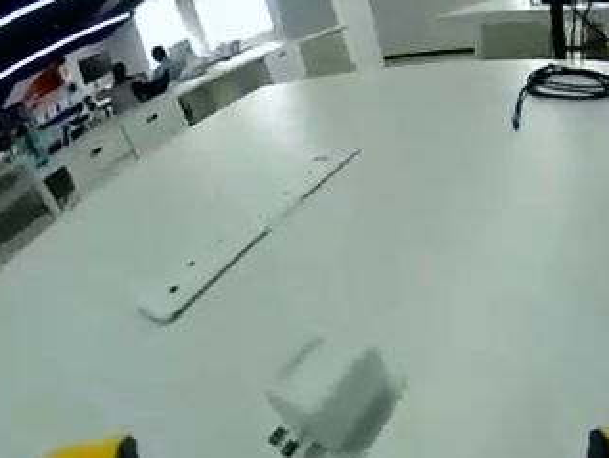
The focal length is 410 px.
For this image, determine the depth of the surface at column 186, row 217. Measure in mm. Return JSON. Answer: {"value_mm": 469}
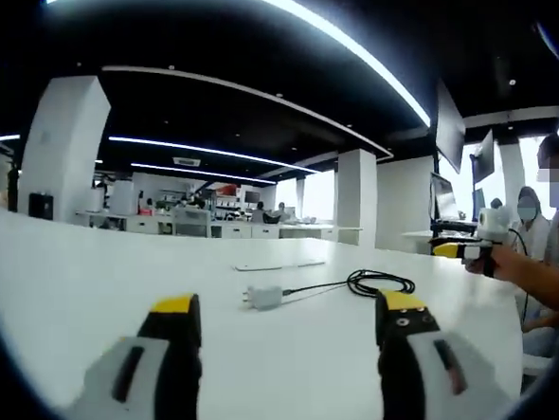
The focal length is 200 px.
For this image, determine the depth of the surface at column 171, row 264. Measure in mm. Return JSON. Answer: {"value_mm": 450}
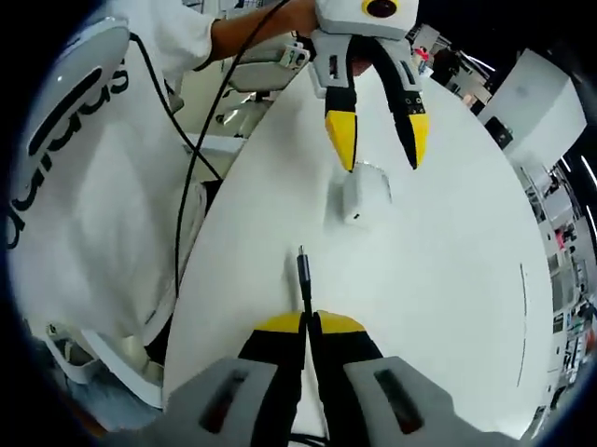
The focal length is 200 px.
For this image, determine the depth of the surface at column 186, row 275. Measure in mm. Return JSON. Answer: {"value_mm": 124}
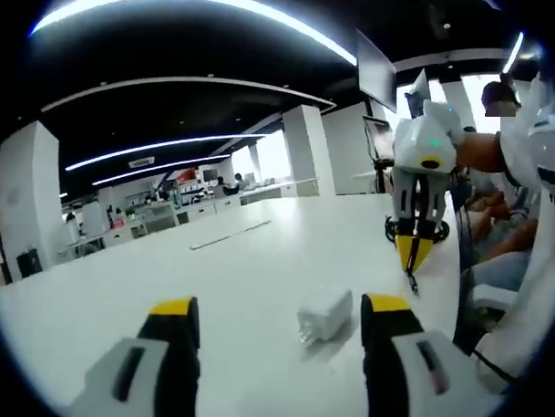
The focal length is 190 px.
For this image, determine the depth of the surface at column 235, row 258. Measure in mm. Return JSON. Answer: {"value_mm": 401}
